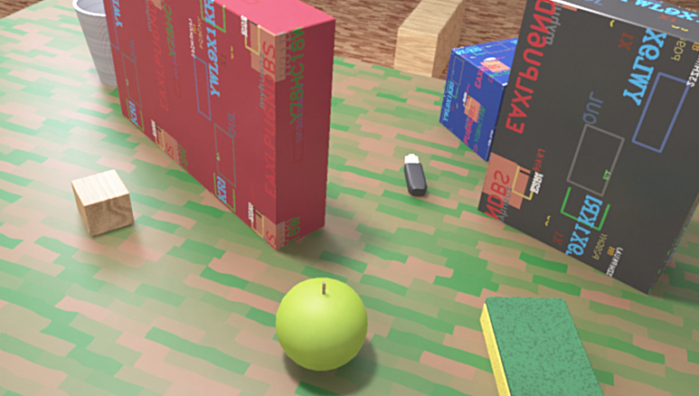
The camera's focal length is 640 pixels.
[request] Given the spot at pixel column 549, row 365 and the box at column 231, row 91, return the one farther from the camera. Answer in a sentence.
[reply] The box at column 231, row 91 is more distant.
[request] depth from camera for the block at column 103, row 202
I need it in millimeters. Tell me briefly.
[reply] Estimated at 521 mm.
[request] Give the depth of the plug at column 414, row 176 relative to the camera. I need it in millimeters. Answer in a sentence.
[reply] It's roughly 611 mm from the lens.
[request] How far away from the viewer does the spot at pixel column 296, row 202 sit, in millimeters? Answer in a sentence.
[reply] The camera is 520 mm from the spot at pixel column 296, row 202.
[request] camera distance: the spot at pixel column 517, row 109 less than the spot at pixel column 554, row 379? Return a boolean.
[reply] False
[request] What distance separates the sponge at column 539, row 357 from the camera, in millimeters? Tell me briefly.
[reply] About 429 mm.
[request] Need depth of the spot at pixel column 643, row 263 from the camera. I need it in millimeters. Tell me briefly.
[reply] Around 510 mm.
